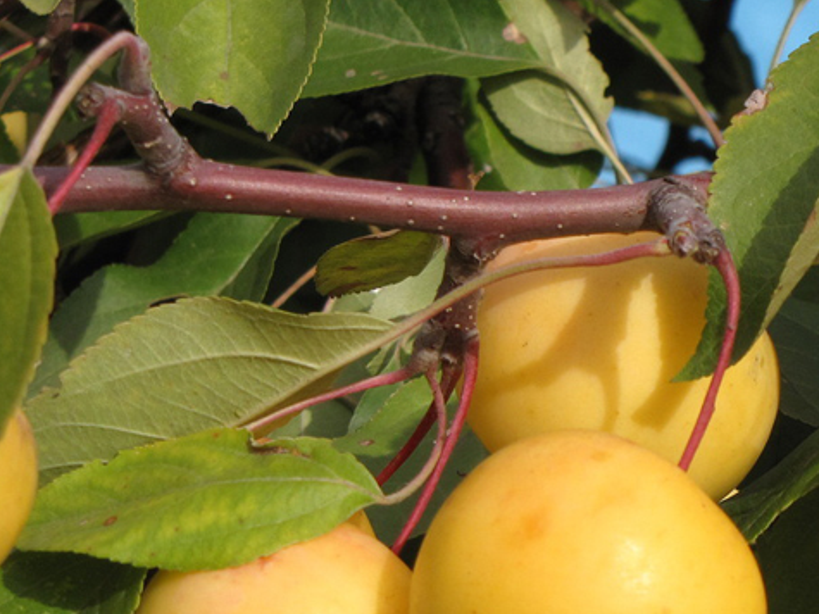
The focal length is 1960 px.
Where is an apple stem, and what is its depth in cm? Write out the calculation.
Position in the image: (723, 354)
Edge pixels: (688, 469), (718, 231)
Apparent size = sqrt((718 - 688)**2 + (469 - 231)**2) = 240 px
True size ~ 3.6 cm
Distance = focal length * true size / apparent size = 1960 * 3.6 / 240 = 29.4 cm
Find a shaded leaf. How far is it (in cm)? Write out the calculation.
Position in the image: (199, 502)
Edge pixels: (26, 526), (375, 482)
Apparent size = sqrt((375 - 26)**2 + (526 - 482)**2) = 352 px
True size ~ 5.3 cm
Distance = focal length * true size / apparent size = 1960 * 5.3 / 352 = 29.5 cm
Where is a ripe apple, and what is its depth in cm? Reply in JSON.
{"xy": [587, 611], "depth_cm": 27.3}
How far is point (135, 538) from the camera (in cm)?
29.0
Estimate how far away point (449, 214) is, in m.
0.311
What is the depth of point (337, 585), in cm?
29.7
